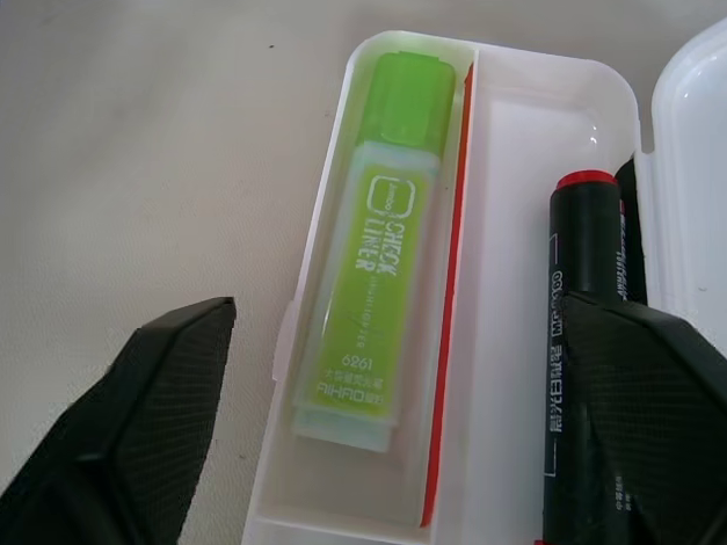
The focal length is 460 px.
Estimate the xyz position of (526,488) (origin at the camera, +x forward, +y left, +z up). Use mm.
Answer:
(115, -41, -55)

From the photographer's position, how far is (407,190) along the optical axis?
13.2 cm

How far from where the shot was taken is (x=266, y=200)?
14.2cm

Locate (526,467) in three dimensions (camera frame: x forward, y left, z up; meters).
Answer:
(0.117, -0.042, -0.050)

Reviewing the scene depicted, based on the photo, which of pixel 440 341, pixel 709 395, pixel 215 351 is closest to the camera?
pixel 709 395

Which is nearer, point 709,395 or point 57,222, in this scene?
point 709,395

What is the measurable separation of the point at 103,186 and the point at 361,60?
0.093 m

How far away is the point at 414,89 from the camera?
0.142 m

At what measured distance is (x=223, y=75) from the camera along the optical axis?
6.19 inches

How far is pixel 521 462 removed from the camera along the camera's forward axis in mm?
117

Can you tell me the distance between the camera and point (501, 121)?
0.155 meters

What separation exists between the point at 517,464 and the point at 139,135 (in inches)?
5.90

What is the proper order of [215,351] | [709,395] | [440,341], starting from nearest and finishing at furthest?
[709,395]
[215,351]
[440,341]

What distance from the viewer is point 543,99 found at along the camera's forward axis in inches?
6.22

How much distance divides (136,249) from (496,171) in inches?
4.53

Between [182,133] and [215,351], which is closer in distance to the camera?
[215,351]

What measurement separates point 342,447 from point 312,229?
2.39 inches

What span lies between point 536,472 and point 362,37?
152 mm

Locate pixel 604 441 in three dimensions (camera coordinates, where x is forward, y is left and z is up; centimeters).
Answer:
(8.4, -4.4, -3.1)

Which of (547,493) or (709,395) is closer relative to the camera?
(709,395)

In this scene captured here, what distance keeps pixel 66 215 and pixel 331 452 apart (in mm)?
106

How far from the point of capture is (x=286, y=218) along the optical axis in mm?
140

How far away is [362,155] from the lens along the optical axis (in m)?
0.135
